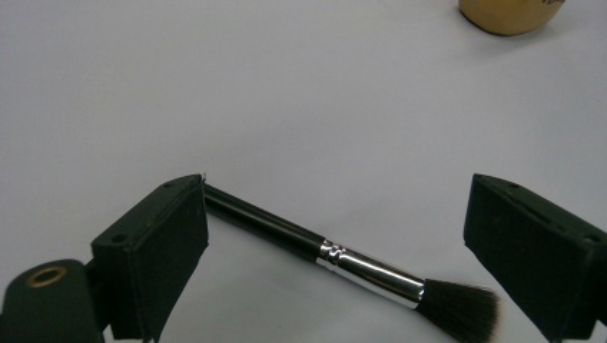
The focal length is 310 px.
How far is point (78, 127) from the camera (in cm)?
18.4
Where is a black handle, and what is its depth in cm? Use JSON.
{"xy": [284, 232], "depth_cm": 14.5}
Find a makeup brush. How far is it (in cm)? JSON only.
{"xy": [458, 306], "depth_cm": 12.4}
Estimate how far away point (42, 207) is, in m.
0.15
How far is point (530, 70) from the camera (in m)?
0.24
